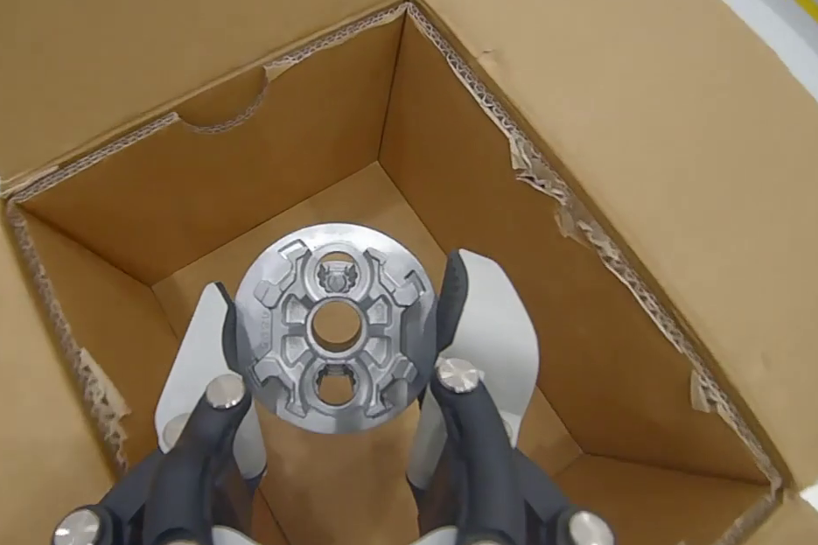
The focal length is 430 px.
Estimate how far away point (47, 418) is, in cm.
15.7
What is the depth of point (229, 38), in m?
0.200
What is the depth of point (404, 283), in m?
0.118
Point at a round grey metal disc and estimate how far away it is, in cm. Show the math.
Pixel: (284, 330)
Edge pixels: (332, 223), (340, 433)
Size in pixels = √((340 − 332)² + (433 − 223)²) = 210 px
Actual size ≈ 5.8 cm
Depth = focal length × actual size / size in pixels = 430 × 5.8 / 210 = 11.9 cm
